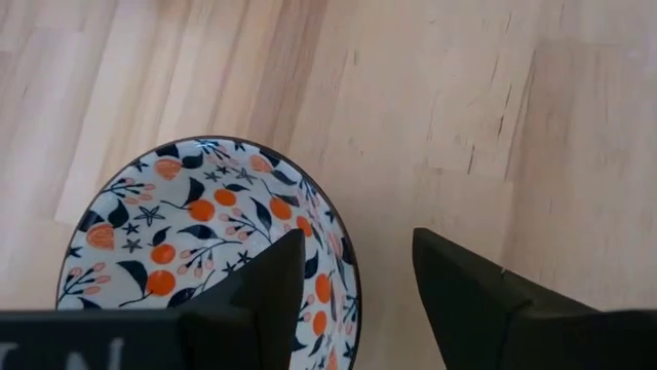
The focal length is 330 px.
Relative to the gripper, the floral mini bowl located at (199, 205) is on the left.
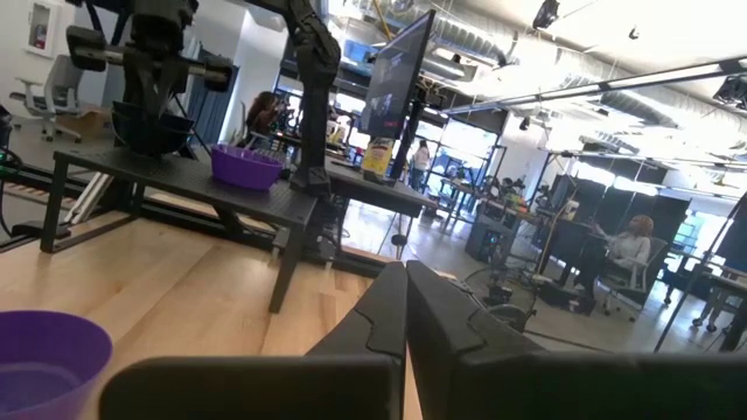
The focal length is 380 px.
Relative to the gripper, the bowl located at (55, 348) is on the left.
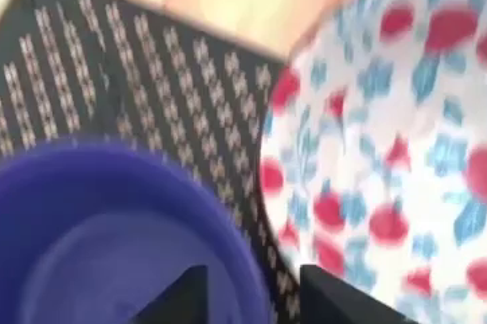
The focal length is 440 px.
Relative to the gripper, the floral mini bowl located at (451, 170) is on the right.
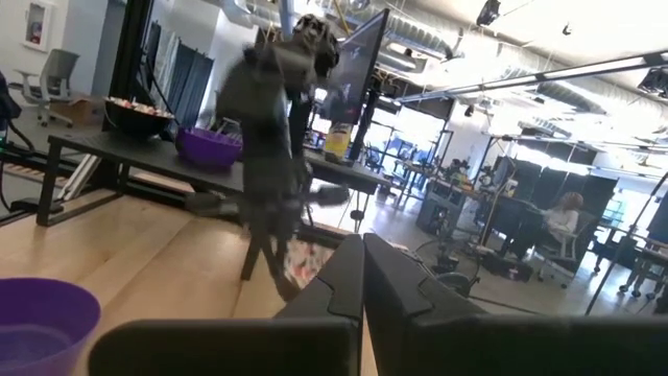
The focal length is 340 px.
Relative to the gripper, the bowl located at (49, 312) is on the left.
